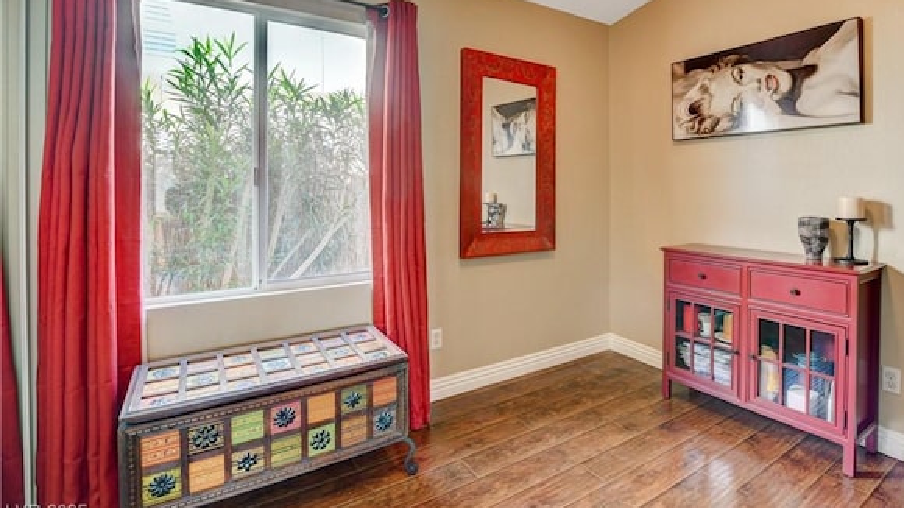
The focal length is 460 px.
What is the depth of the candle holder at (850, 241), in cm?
219.5
